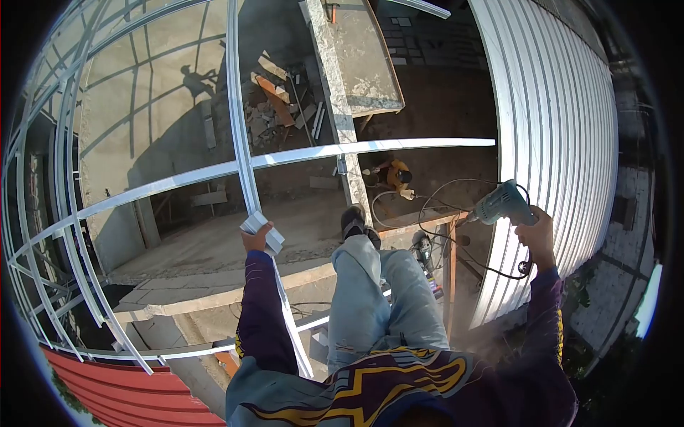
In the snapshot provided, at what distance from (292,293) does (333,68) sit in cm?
150.2

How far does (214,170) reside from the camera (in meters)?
0.678

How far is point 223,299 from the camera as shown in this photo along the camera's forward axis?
960 mm

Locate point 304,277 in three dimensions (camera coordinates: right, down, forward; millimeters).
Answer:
(-153, 349, 1074)

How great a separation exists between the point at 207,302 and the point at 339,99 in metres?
1.276

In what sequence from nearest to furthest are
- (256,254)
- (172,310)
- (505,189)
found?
(505,189) < (256,254) < (172,310)

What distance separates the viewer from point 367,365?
0.262 meters

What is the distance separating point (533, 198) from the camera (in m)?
1.775

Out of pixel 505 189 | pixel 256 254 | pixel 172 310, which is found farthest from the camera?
pixel 172 310

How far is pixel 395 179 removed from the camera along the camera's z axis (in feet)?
9.878

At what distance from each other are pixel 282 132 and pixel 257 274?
160.25 inches

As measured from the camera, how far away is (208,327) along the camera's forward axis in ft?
5.224

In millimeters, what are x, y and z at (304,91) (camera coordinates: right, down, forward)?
(-596, -2393, 3957)

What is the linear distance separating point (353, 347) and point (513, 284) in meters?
3.003

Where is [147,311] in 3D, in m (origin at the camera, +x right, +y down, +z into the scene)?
(-1.109, 0.607, 0.829)

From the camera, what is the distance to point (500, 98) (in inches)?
53.51

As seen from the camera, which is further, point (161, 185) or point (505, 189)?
point (161, 185)

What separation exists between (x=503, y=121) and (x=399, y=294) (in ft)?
6.368

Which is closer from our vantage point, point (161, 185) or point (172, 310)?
point (161, 185)

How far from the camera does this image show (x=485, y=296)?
2.200 meters

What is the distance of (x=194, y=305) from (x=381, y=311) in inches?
39.42

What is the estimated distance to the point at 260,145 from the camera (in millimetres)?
4290
